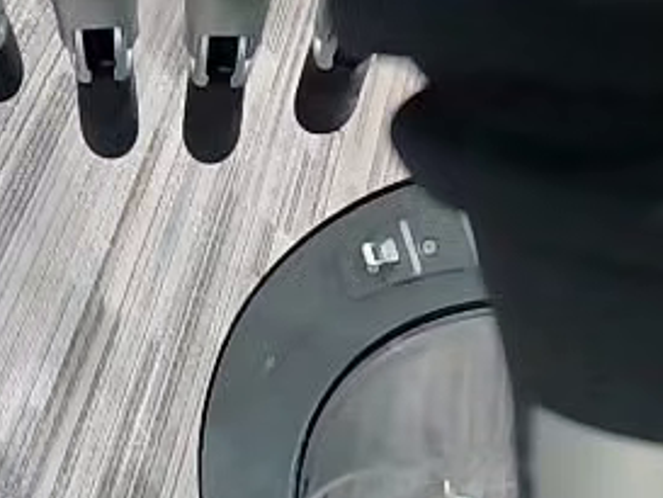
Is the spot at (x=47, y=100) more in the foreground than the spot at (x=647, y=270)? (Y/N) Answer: N
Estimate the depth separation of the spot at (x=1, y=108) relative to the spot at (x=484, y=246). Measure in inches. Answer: 23.5
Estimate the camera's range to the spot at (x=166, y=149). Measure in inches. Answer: 33.0
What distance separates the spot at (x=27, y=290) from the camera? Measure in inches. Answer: 25.5
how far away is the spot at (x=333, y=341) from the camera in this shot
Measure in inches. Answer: 15.1
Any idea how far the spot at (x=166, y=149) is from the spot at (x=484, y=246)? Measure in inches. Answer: 31.2
